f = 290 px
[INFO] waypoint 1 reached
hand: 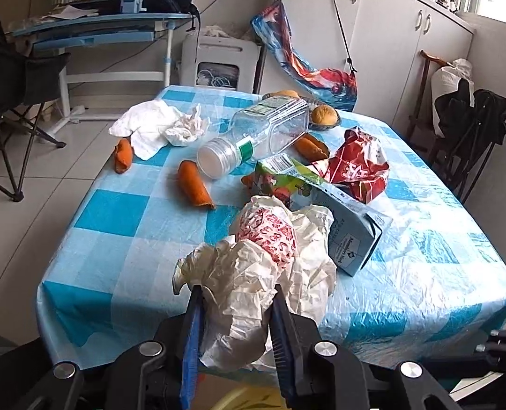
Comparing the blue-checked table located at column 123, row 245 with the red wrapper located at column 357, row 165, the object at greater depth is the red wrapper.
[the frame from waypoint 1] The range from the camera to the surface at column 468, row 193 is 115.7 cm.
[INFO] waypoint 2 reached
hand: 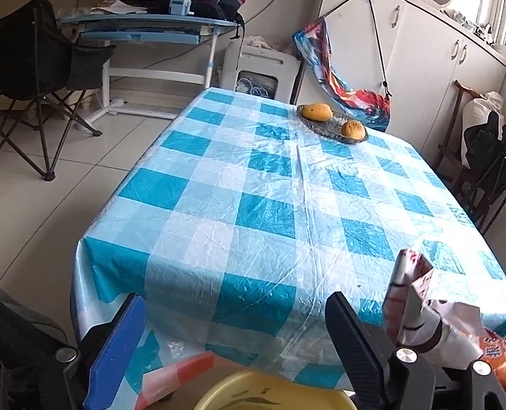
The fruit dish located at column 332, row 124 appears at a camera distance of 56.8 cm.
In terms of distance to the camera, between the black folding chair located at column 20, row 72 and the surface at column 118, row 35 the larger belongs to the surface at column 118, row 35.
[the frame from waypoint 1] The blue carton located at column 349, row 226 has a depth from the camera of 20.9 cm.
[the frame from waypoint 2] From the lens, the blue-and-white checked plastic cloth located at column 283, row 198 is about 30.1 cm away.
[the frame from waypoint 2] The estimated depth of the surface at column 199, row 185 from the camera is 28.6 cm.
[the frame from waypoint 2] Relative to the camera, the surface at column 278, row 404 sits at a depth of 37.6 cm.
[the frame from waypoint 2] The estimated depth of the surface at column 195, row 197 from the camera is 27.0 cm.
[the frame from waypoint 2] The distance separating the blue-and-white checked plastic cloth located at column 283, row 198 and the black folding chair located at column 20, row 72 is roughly 97.2 cm.
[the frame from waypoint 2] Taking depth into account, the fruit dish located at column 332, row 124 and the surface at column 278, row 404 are 53.2 cm apart.
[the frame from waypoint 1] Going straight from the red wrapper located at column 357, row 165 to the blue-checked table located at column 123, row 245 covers 27.5 cm.
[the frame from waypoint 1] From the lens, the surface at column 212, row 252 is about 12.4 cm away.
